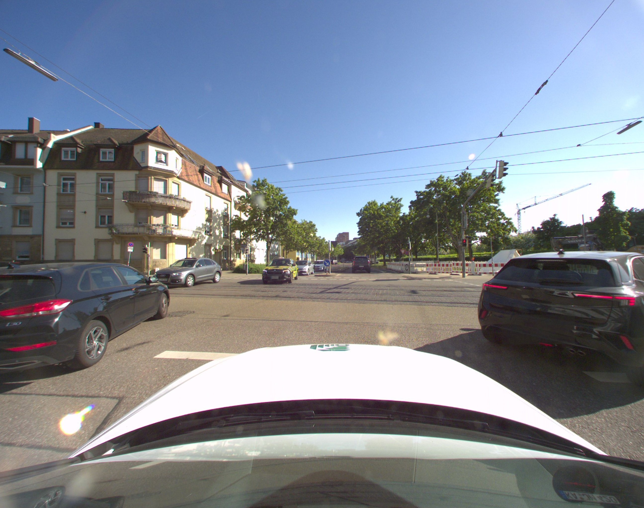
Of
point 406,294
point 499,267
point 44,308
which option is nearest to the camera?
point 44,308

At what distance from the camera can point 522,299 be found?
3.18 meters

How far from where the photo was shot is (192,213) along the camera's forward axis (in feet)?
99.2

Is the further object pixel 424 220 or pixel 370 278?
pixel 424 220

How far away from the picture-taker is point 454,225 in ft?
110

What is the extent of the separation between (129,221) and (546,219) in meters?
51.1

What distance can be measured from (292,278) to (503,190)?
3411 cm

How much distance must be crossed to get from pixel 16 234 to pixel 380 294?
3685 centimetres

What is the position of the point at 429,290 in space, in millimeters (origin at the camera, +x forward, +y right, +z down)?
(10372, 4457, 1620)

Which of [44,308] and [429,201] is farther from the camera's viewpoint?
[429,201]

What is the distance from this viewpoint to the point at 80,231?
24876 millimetres

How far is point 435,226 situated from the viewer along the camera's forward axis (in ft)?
113

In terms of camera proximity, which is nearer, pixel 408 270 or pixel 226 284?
pixel 226 284

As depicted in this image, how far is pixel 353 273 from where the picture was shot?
1010 inches

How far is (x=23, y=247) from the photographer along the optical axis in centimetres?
2465

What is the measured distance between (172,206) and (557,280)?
30840 millimetres

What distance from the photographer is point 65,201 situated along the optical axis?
24913 millimetres

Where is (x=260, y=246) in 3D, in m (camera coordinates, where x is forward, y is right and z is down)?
(50.33, -13.72, -1.34)

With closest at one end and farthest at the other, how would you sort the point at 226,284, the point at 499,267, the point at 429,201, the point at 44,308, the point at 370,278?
the point at 44,308
the point at 499,267
the point at 226,284
the point at 370,278
the point at 429,201

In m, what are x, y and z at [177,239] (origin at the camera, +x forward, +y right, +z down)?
(27.78, -17.14, -1.44)

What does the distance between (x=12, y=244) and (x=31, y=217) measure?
3.22 metres

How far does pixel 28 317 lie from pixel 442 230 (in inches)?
1518

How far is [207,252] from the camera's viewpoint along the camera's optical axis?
33343mm
